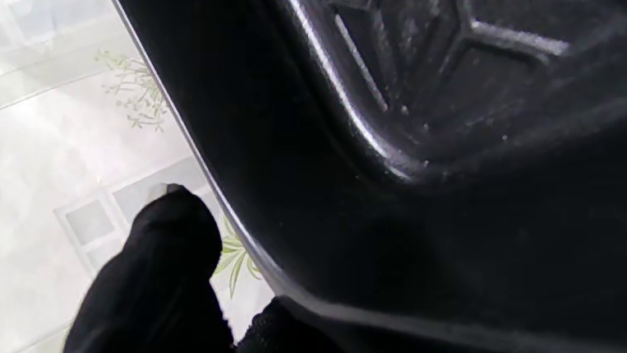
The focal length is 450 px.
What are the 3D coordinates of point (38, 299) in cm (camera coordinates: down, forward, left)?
(11.8, 41.0, 26.5)

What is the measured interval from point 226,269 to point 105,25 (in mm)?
297

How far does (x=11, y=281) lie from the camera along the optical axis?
40.4 centimetres

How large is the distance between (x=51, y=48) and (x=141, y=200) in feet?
0.607

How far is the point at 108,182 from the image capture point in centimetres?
45.6

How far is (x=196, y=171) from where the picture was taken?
1.608 feet

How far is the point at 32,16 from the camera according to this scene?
0.467m

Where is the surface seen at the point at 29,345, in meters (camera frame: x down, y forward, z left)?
(0.159, 0.398, 0.269)

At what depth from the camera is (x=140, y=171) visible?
47.0 cm

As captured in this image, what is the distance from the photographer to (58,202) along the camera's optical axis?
0.435m

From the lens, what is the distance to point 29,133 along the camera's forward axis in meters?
0.440

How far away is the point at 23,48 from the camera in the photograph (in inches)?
17.96

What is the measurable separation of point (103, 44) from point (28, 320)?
294 millimetres

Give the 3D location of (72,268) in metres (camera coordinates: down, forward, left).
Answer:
(0.091, 0.426, 0.239)

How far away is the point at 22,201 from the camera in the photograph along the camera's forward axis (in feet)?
1.389
